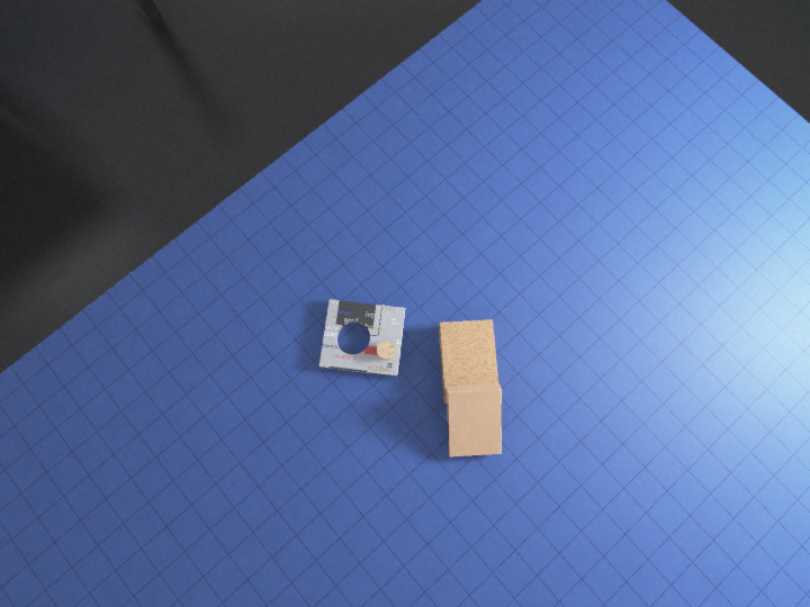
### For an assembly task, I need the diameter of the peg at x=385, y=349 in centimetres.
2.0

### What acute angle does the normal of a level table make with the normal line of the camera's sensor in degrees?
12

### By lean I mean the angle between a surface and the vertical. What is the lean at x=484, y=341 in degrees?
90

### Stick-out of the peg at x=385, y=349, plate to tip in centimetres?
1.3

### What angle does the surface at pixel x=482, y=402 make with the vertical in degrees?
60

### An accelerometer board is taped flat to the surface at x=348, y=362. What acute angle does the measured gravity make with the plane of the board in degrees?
90

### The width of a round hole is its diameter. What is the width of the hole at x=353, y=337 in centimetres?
3.9

